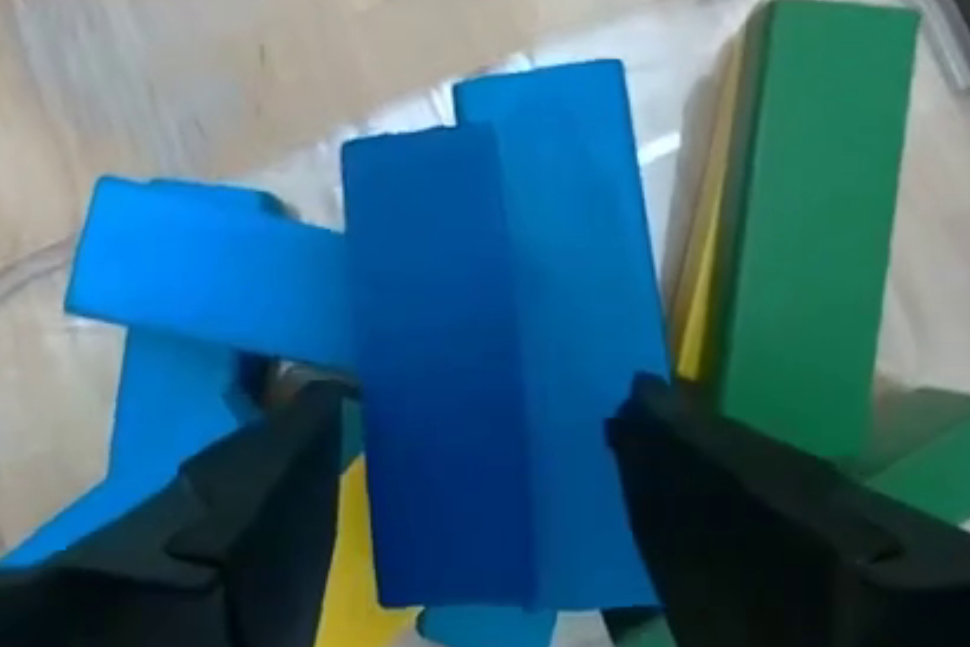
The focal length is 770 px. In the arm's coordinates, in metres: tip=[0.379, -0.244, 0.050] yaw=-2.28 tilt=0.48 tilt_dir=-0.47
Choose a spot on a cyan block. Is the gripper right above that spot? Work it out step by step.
Cyan block: pixel (503, 634)
Where the gripper would land: (482, 409)
Gap right in the picture: about 0.002 m
Gap up in the picture: about -0.044 m
Picture right, in the arm's axes = (cos(yaw), sin(yaw)) = (cos(-2.28), sin(-2.28)) = (-0.651, -0.759)
Picture up, in the arm's axes = (-sin(yaw), cos(yaw)) = (0.759, -0.651)
Move = gap right * picture right + gap up * picture up = 0.002 * (-0.651, -0.759) + (-0.044) * (0.759, -0.651) = (-0.035, 0.027) m
New position = tip + move = (0.379, -0.244) + (-0.035, 0.027) = (0.344, -0.217) m
Distance to move = sqrt((-0.035)^2 + 0.027^2) = 0.044 m
Lined up (within 0.02 m)? 0.044 >= 0.02, so no
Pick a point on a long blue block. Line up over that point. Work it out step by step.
Long blue block: pixel (204, 272)
Where the gripper would land: (482, 409)
Gap right in the picture: about -0.049 m
Gap up in the picture: about 0.022 m
Picture right, in the arm's axes = (cos(yaw), sin(yaw)) = (cos(-2.28), sin(-2.28)) = (-0.651, -0.759)
Picture up, in the arm's axes = (-sin(yaw), cos(yaw)) = (0.759, -0.651)
Move = gap right * picture right + gap up * picture up = -0.049 * (-0.651, -0.759) + 0.022 * (0.759, -0.651) = (0.049, 0.023) m
New position = tip + move = (0.379, -0.244) + (0.049, 0.023) = (0.428, -0.221) m
Distance to move = sqrt(0.049^2 + 0.023^2) = 0.054 m
Already lined up (within 0.02 m)? 0.054 >= 0.02, so no
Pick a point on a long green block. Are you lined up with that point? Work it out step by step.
Long green block: pixel (827, 67)
Where the gripper would land: (482, 409)
Gap right in the picture: about 0.057 m
Gap up in the picture: about 0.056 m
Picture right, in the arm's axes = (cos(yaw), sin(yaw)) = (cos(-2.28), sin(-2.28)) = (-0.651, -0.759)
Picture up, in the arm's axes = (-sin(yaw), cos(yaw)) = (0.759, -0.651)
Move = gap right * picture right + gap up * picture up = 0.057 * (-0.651, -0.759) + 0.056 * (0.759, -0.651) = (0.005, -0.080) m
New position = tip + move = (0.379, -0.244) + (0.005, -0.080) = (0.384, -0.324) m
Distance to move = sqrt(0.005^2 + (-0.080)^2) = 0.080 m
Lined up (within 0.02 m)? 0.080 >= 0.02, so no
